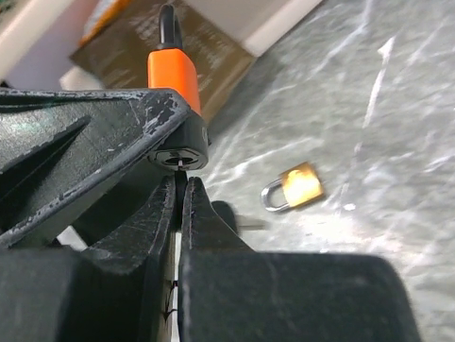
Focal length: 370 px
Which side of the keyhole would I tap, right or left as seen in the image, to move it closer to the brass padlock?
left
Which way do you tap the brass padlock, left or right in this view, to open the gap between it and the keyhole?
right
